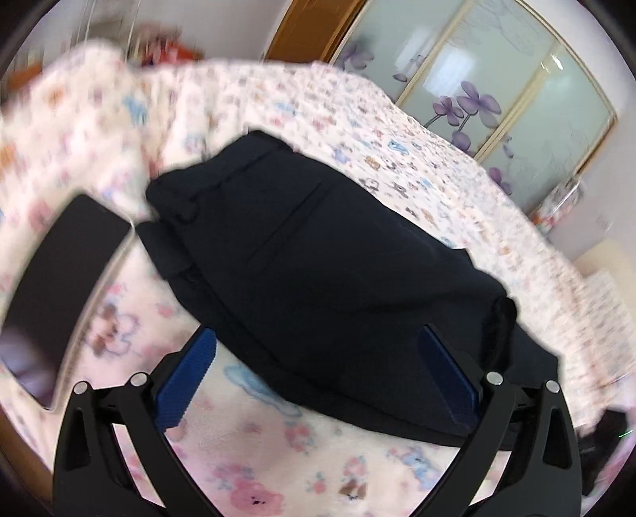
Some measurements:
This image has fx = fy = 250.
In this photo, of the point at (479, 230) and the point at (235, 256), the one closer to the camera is the point at (235, 256).
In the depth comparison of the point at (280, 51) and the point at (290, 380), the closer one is the point at (290, 380).
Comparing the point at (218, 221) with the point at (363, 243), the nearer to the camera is the point at (218, 221).
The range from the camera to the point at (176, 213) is 13.7 cm.
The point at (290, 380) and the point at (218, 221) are 10.8 cm apart.
